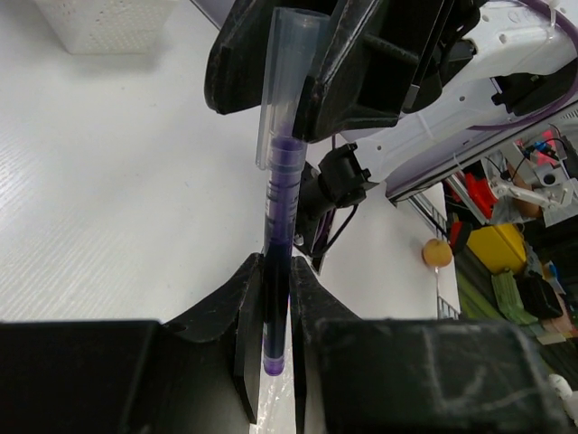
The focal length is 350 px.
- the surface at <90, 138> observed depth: 40 cm
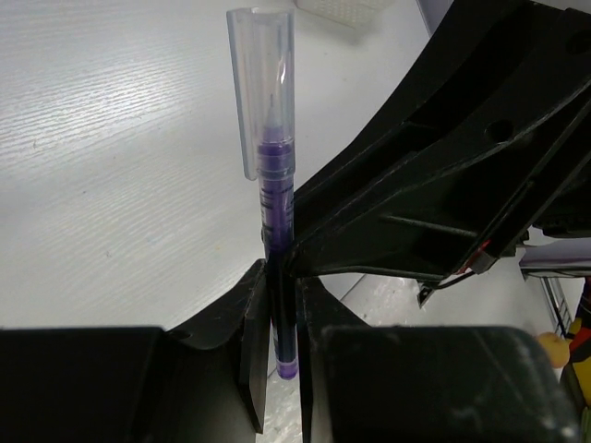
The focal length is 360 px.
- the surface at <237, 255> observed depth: 37 cm
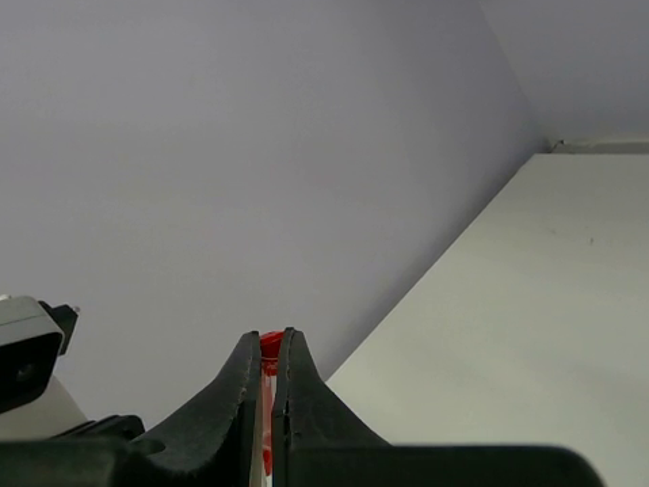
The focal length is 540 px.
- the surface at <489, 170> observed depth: 75 cm
